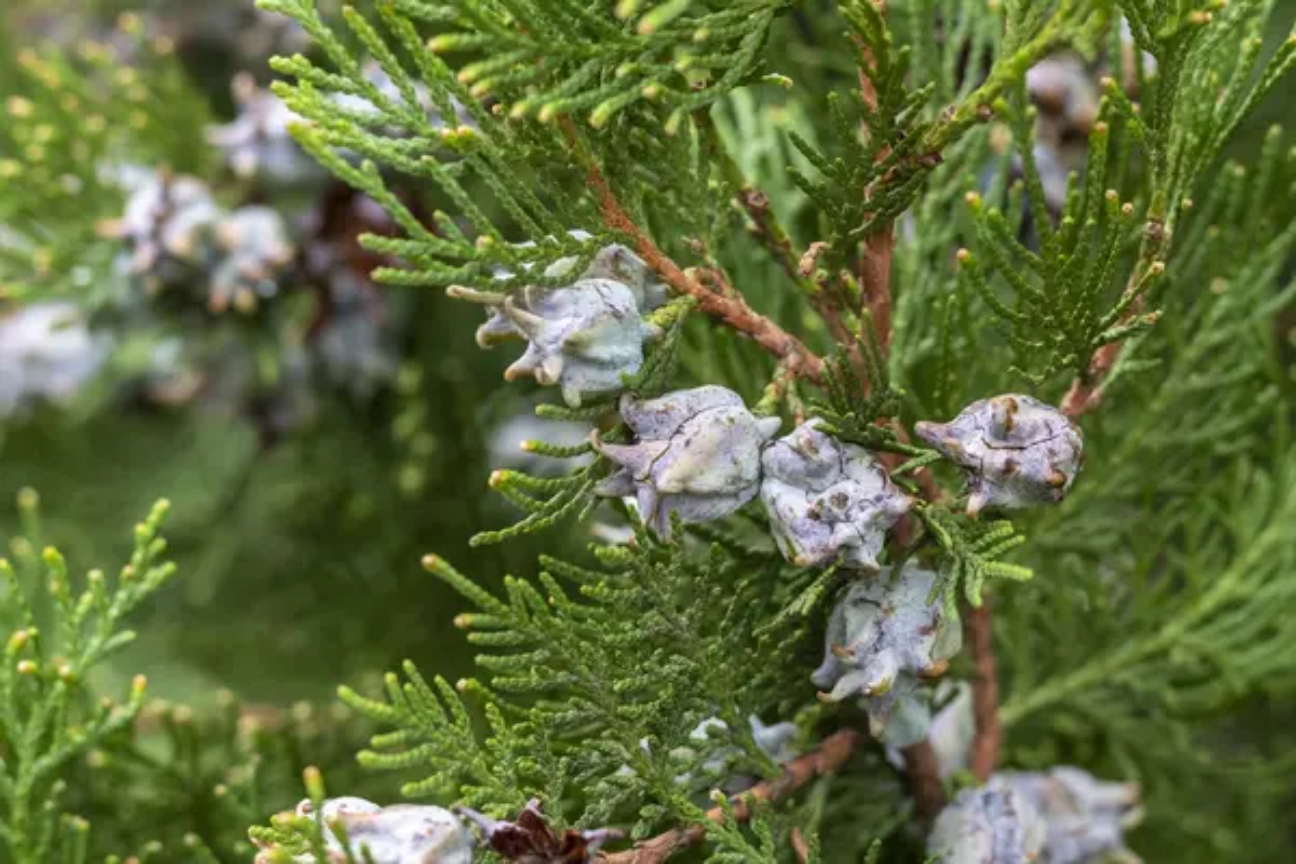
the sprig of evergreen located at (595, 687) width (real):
0.03 m
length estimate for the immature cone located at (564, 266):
0.02 m
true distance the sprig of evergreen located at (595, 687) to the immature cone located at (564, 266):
0.04 m
